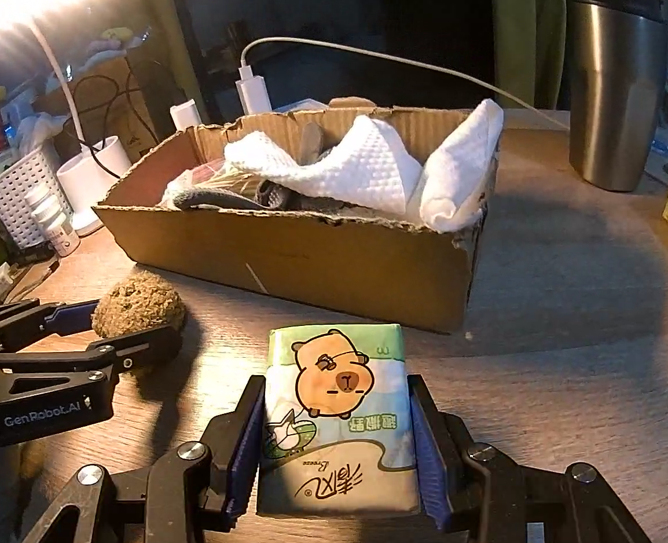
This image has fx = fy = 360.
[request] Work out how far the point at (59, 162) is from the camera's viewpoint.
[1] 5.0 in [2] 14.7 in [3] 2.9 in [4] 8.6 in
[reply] [2] 14.7 in
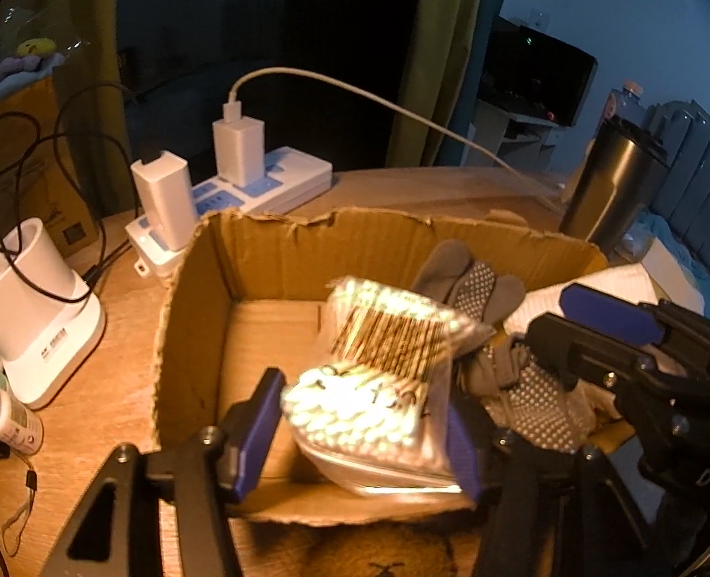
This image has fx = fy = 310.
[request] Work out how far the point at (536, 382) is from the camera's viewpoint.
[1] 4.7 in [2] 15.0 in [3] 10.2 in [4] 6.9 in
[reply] [1] 4.7 in
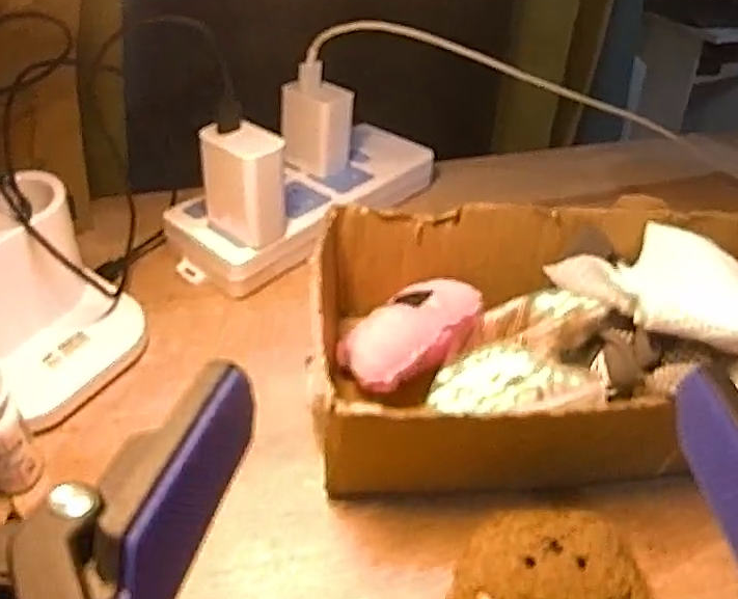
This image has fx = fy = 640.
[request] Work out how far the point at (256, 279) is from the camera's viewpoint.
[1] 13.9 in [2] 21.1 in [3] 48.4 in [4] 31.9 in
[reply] [1] 13.9 in
